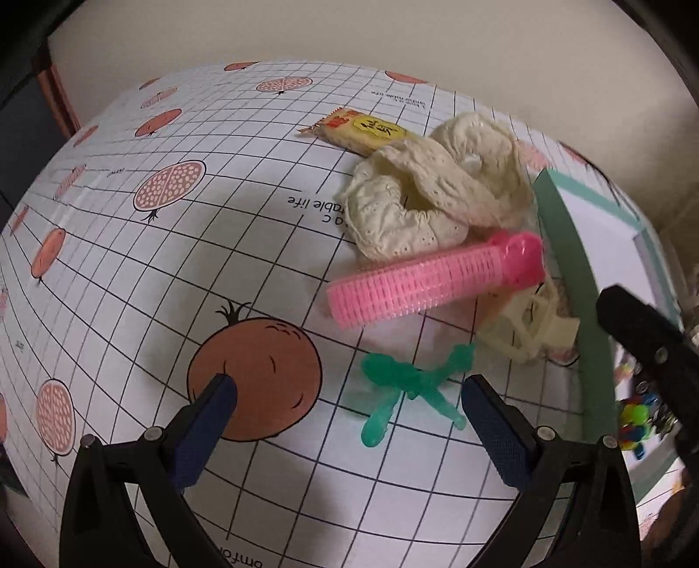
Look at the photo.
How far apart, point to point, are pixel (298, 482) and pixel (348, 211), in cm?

14.3 cm.

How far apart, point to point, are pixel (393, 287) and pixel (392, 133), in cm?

13.0 cm.

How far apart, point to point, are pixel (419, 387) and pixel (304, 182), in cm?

14.9 cm.

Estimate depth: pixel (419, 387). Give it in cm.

11.4 cm.

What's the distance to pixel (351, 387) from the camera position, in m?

0.121 m.

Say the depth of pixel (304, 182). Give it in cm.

17.3 cm.

